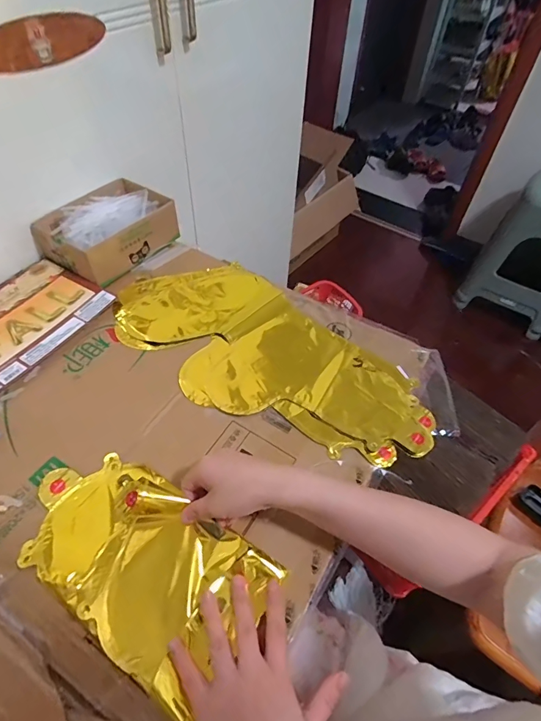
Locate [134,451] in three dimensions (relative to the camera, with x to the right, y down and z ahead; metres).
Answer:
(-0.158, 0.106, 0.466)

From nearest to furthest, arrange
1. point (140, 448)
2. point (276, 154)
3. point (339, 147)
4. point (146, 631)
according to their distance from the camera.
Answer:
point (146, 631) → point (140, 448) → point (276, 154) → point (339, 147)

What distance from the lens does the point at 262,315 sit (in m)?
0.58

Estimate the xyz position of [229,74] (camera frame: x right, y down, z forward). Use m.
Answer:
(-0.129, -0.898, 1.255)

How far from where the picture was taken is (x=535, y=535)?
2.530 feet

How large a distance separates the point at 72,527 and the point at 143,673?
0.478 ft

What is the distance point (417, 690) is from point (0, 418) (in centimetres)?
56.4

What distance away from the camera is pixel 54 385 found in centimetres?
50.3

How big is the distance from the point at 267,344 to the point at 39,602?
1.216 feet

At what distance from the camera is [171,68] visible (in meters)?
0.68

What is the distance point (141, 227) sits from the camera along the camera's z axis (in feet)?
2.08

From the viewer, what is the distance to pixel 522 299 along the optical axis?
1661 millimetres

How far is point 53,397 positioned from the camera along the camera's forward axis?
491 mm

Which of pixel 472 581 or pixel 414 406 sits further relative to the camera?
pixel 414 406

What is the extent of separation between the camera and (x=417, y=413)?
1.650ft

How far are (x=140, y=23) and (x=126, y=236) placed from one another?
33.2 cm

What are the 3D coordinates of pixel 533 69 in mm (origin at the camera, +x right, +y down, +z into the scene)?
(954, -1053, 1450)

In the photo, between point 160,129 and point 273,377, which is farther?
point 160,129

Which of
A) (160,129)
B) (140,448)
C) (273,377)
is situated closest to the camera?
(140,448)

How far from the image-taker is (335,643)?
1.546 ft

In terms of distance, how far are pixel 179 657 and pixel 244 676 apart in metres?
0.06

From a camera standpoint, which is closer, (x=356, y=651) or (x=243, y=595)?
(x=243, y=595)

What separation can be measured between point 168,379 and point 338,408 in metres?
0.22
